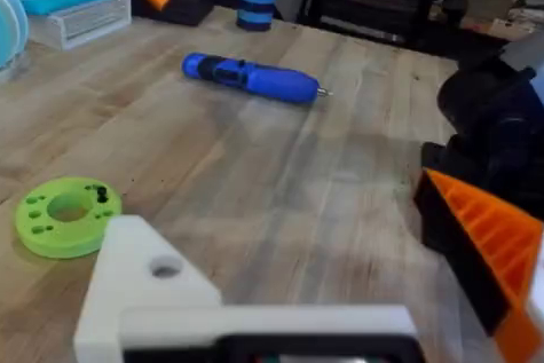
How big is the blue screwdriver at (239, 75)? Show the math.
True size ≈ 23.7 cm
Opposite edges: (182, 64), (330, 93)
Size in pixels = √((330 − 182)² + (93 − 64)²) = 151 px
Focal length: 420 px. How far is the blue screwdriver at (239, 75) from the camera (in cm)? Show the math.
Distance from the camera = focal length × true size / size in pixels = 420 × 23.7 / 151 = 65.9 cm
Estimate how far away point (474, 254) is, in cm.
16.4
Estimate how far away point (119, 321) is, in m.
0.108
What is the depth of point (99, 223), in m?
0.361
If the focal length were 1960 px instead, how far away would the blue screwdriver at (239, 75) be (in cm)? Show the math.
Distance from the camera = focal length × true size / size in pixels = 1960 × 23.7 / 151 = 307.6 cm
